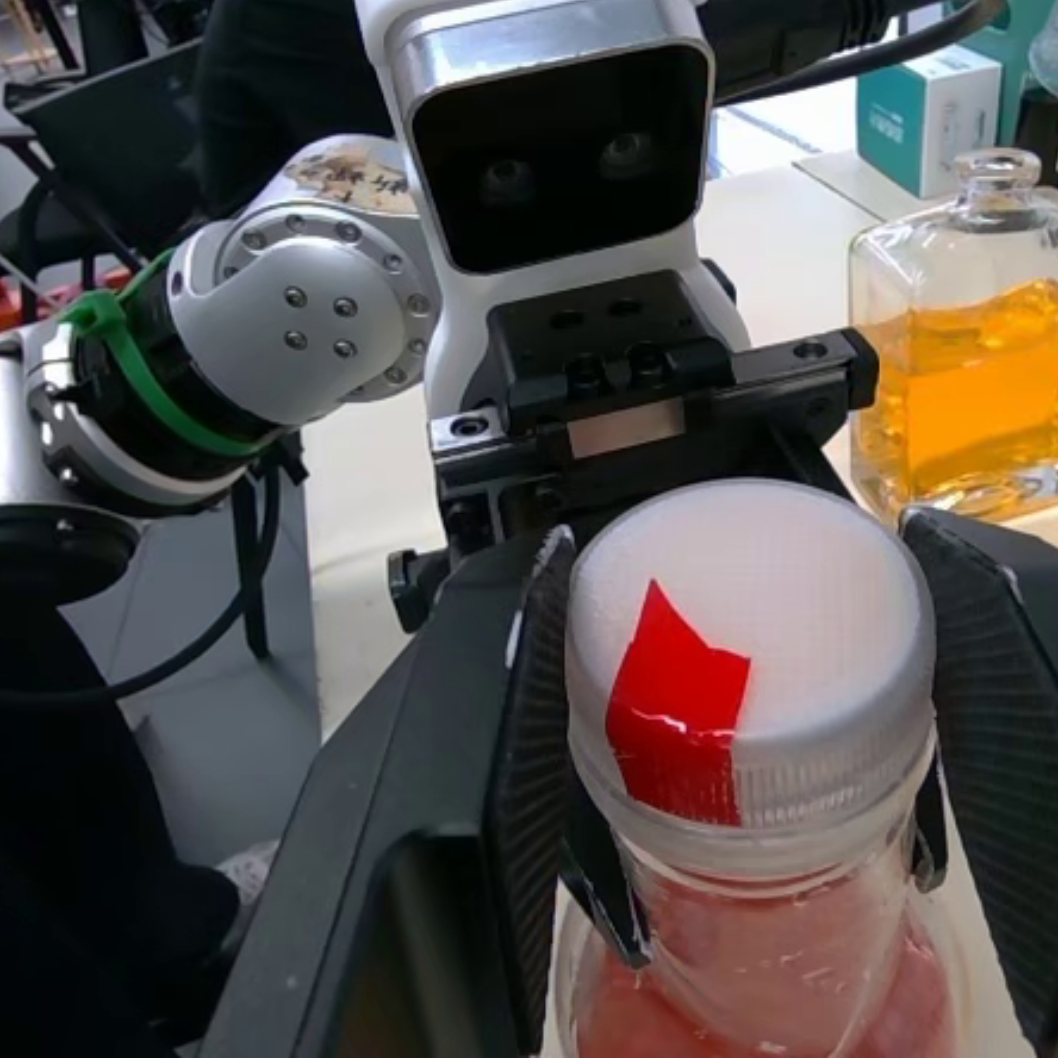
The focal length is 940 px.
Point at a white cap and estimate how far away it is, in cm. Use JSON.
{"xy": [754, 635], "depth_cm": 8.6}
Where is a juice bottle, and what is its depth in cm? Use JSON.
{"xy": [749, 689], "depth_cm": 8.2}
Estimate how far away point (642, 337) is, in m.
0.145
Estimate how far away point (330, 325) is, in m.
0.229
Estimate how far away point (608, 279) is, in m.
0.151
